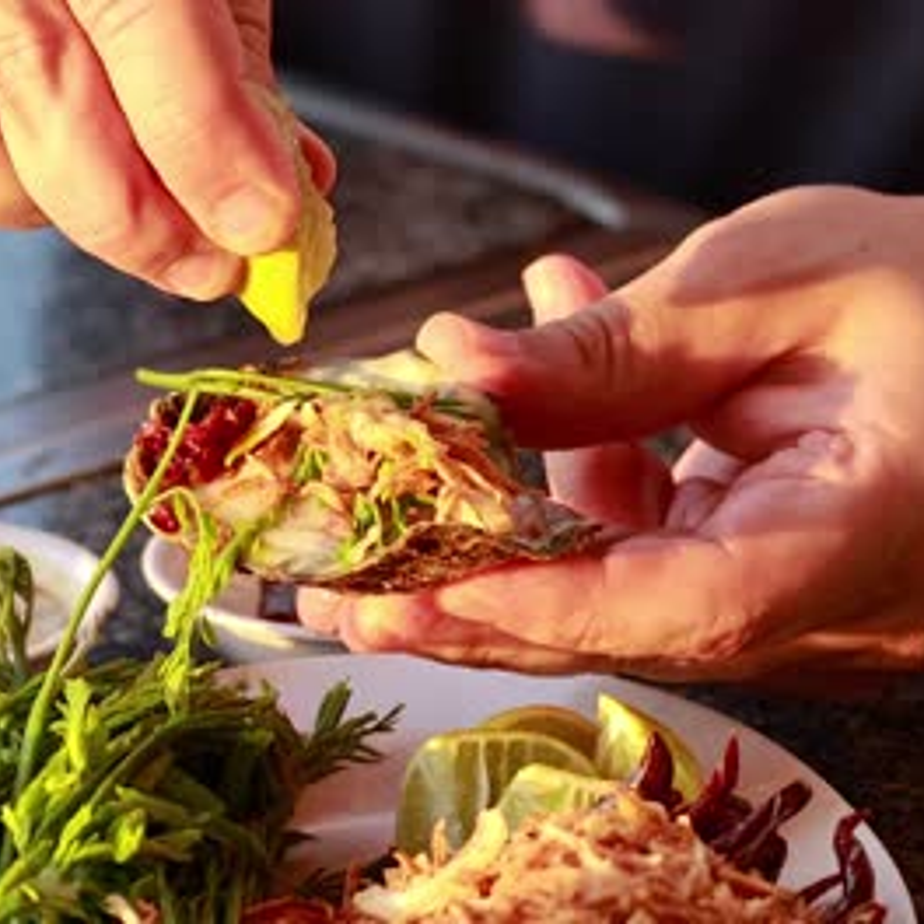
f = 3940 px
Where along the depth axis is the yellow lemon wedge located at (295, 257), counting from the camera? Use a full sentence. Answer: From where the picture was taken, the yellow lemon wedge located at (295, 257) is about 777 millimeters away.
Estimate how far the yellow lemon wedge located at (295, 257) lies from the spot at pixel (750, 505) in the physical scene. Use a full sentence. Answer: From the spot at pixel (750, 505) to the yellow lemon wedge located at (295, 257) it is 124 millimeters.
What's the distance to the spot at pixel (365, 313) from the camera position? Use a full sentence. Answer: In camera coordinates, the spot at pixel (365, 313) has a depth of 1160 millimeters.
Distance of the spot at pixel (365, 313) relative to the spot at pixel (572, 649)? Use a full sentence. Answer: A string stretched from the spot at pixel (572, 649) to the spot at pixel (365, 313) would measure 345 millimeters.
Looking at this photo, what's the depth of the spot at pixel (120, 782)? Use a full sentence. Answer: The distance from the camera to the spot at pixel (120, 782) is 783 millimeters.
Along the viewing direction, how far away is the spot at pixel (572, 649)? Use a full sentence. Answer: From where the picture was taken, the spot at pixel (572, 649) is about 826 millimeters away.
